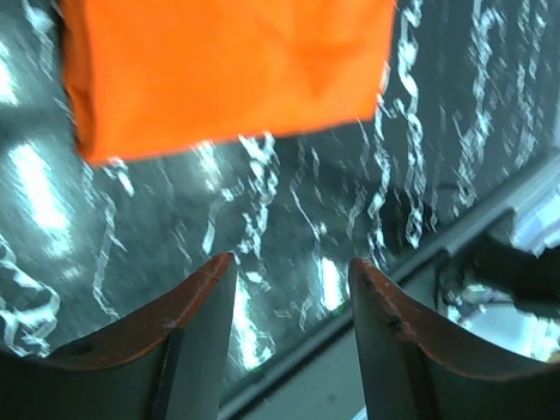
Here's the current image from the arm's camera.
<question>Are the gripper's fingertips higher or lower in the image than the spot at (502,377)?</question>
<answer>In the image, the gripper's fingertips appear higher than the spot at (502,377).</answer>
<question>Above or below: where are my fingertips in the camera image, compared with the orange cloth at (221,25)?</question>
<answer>In the camera image, the fingertips are below the orange cloth at (221,25).</answer>
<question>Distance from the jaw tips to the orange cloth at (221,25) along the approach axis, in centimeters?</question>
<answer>I'd say 13.1 centimeters.</answer>
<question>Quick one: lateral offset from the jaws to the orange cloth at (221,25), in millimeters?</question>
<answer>Just about 36 millimeters to the left.</answer>
